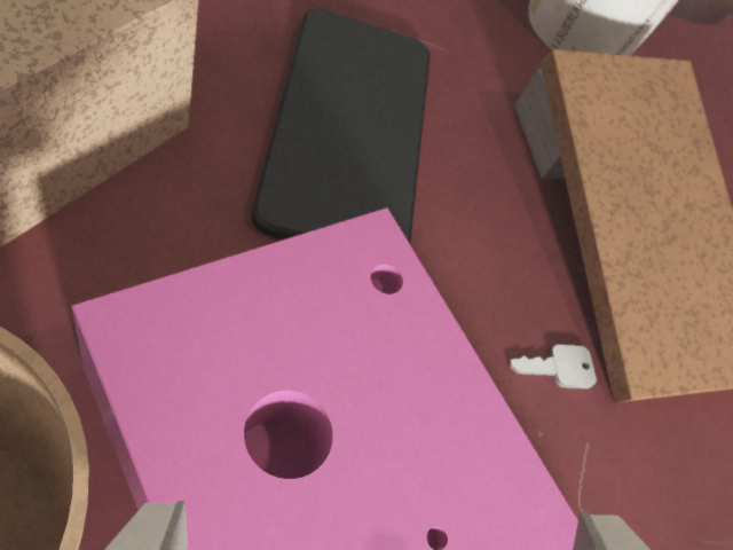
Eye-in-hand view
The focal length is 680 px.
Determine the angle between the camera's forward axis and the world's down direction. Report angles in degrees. 34
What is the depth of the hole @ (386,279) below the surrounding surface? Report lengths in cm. 1.0
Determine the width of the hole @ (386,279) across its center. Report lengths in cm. 1.2
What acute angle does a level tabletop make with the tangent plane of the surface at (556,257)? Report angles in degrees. 0
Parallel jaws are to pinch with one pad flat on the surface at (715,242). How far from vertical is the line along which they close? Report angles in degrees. 13
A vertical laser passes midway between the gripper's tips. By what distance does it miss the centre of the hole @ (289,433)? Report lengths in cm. 3.7
